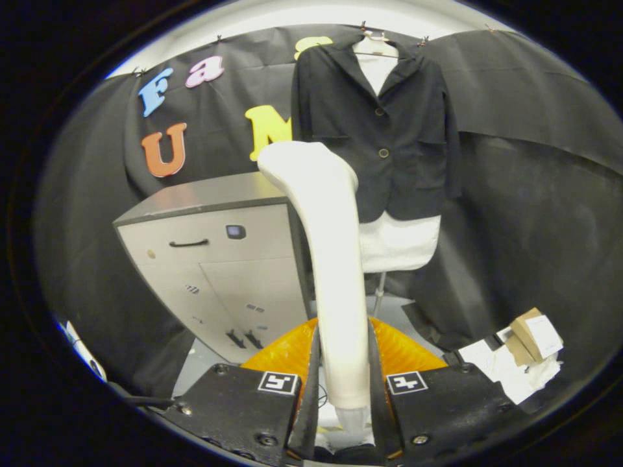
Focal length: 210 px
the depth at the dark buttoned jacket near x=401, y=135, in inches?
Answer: 16.7 inches
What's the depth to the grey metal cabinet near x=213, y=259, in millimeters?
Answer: 466 millimeters
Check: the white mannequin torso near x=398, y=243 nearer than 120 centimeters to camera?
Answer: yes
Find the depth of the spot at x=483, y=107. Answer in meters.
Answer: 0.414 meters
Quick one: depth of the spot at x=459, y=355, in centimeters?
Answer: 42.6 centimeters
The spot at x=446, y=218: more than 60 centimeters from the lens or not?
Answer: yes
